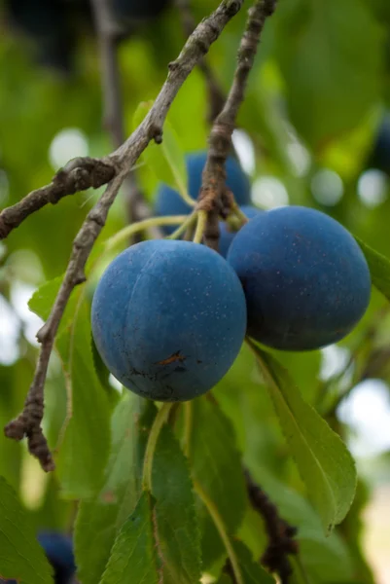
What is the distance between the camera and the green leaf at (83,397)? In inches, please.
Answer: 10.7 in
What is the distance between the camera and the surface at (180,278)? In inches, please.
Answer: 9.2 in
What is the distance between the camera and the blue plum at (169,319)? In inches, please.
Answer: 9.2 in
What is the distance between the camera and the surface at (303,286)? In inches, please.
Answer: 9.8 in
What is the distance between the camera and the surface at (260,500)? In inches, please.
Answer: 12.6 in
